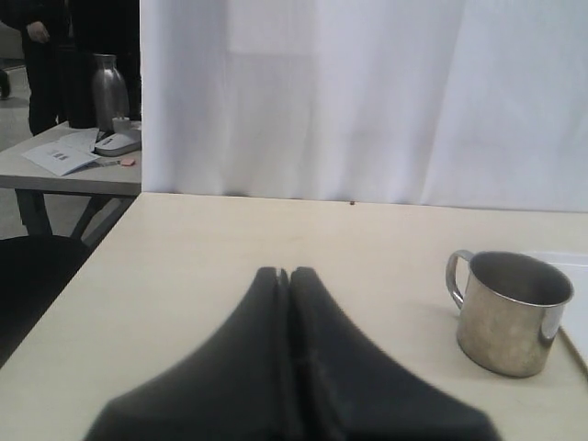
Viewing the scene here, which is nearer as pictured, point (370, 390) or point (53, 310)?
point (370, 390)

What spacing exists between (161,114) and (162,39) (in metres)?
0.102

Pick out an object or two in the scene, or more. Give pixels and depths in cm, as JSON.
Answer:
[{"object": "upright steel mug", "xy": [510, 312], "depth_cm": 37.5}, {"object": "metal jug", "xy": [108, 92], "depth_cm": 94.9}]

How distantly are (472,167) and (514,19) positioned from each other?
205 millimetres

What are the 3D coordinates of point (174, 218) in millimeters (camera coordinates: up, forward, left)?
(-26, 637, 166)

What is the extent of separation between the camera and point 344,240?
60.1 cm

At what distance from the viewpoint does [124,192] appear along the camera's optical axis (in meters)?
0.766

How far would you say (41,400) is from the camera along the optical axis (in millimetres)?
353

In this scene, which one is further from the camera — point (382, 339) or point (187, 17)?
point (187, 17)

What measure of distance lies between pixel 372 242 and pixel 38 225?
0.623m

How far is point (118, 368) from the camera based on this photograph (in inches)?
15.14

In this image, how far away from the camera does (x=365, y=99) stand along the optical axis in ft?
2.087

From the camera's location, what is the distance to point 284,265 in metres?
0.540

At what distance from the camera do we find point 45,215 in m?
0.855

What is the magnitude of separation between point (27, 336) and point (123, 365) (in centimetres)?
10.1

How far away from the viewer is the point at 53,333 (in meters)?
0.420

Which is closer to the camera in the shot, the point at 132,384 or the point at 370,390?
the point at 370,390

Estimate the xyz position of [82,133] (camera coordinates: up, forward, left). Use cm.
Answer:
(14.0, 96.5, 44.5)
